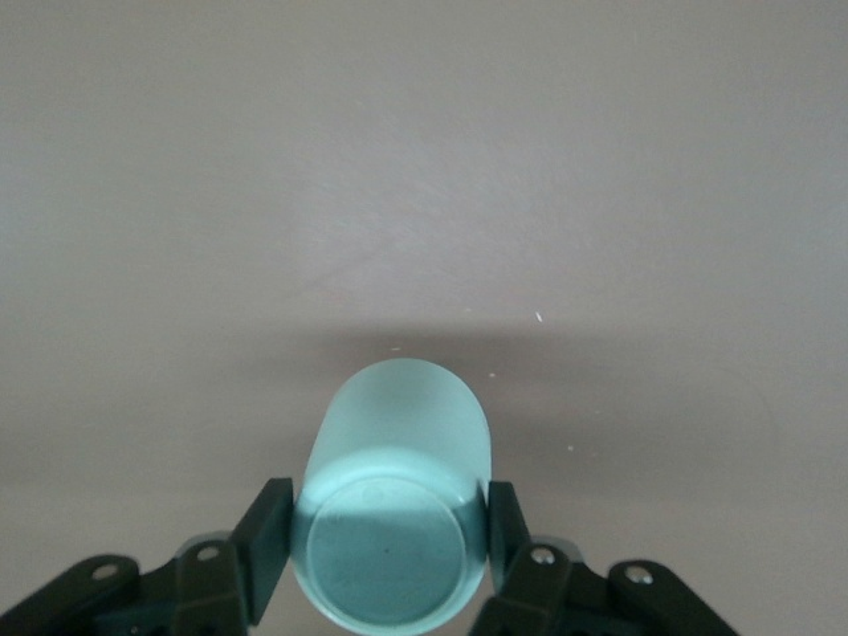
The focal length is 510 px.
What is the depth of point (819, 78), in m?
0.277
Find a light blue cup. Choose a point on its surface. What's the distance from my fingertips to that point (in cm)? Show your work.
Where the fingertips would meet: pixel (393, 506), depth ≈ 16.4 cm
Light blue cup: pixel (390, 510), depth ≈ 13.3 cm
Ahead = object depth - fingertip depth = 13.3 - 16.4 = -3.1 cm
Right of the fingertips ≈ 0.1 cm
Down from the fingertips ≈ -1.0 cm
Total distance = √(ahead² + right² + down²) = √((-3.1)² + 0.1² + (-1.0)²) = 3.3 cm
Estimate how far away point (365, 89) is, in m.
0.280
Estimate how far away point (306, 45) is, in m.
0.278
